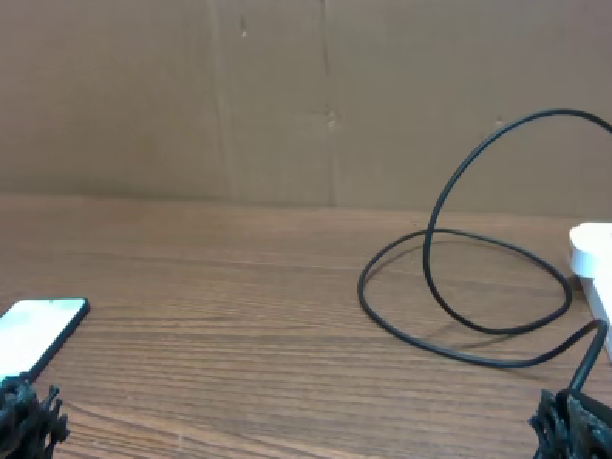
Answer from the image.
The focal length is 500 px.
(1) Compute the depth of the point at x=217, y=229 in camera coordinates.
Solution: 24.2 inches
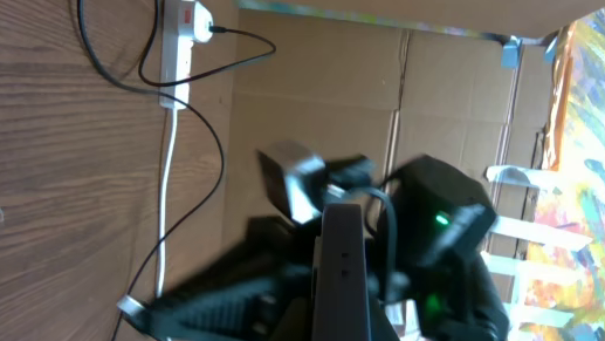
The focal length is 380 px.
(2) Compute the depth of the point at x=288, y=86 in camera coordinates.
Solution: 40.6 inches
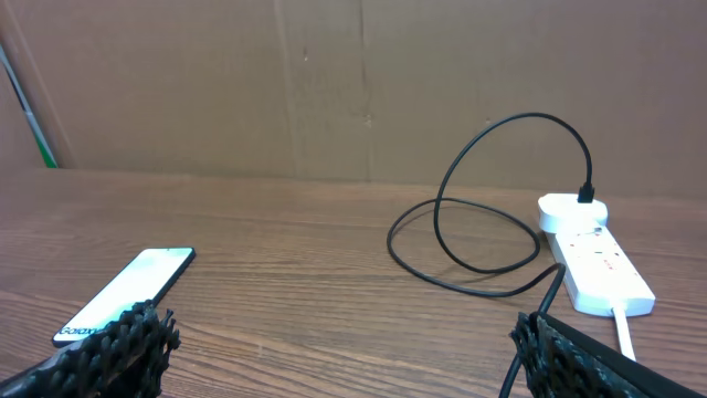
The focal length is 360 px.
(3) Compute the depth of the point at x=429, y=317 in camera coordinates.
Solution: 13.5 inches
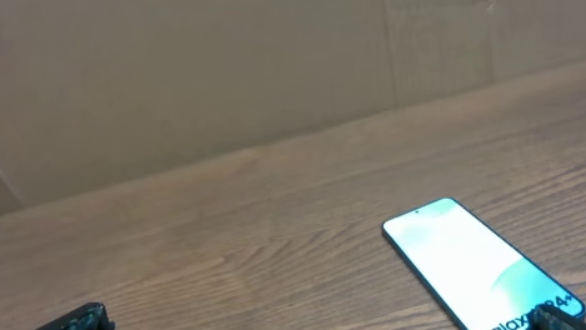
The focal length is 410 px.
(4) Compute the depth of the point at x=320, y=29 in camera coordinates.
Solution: 22.6 inches
